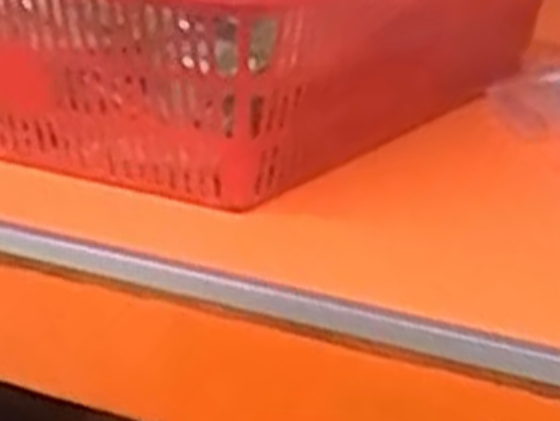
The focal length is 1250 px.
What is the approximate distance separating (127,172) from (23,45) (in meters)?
0.073

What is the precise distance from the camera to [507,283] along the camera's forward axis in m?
0.659

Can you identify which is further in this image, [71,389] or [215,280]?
[71,389]

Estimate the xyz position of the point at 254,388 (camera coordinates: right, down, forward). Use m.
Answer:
(-0.010, 0.066, 0.463)

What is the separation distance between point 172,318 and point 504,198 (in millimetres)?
242

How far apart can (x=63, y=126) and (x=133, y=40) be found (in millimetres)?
58

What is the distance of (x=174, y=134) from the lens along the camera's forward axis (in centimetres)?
53.7

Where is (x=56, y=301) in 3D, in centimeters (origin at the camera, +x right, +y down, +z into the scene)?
(-9.0, 3.7, 50.3)

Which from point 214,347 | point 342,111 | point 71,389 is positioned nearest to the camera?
point 214,347

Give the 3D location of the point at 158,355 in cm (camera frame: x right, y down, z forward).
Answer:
(-4.7, 5.6, 48.4)

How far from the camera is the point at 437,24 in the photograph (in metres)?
0.714

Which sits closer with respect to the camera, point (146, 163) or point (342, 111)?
point (146, 163)

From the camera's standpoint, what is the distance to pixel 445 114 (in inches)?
26.28

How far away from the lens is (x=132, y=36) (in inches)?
21.04

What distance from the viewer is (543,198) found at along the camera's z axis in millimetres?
614

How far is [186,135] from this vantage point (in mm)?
534

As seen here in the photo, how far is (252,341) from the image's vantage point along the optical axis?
0.458 metres

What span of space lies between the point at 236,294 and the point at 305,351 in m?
0.037

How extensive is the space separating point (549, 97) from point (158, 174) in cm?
25.0

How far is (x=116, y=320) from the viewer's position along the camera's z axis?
488 mm

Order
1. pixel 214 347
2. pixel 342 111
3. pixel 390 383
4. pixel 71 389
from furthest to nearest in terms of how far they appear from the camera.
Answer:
pixel 342 111 > pixel 71 389 > pixel 214 347 > pixel 390 383

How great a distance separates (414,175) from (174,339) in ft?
0.858

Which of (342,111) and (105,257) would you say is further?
(342,111)
